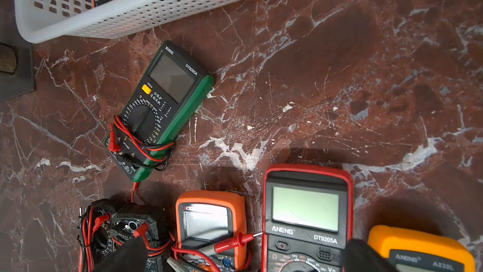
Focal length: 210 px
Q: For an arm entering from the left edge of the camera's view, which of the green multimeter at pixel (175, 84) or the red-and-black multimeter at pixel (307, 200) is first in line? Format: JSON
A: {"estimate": "the green multimeter"}
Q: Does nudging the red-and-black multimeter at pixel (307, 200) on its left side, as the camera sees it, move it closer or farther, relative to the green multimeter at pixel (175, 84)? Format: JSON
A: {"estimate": "farther"}
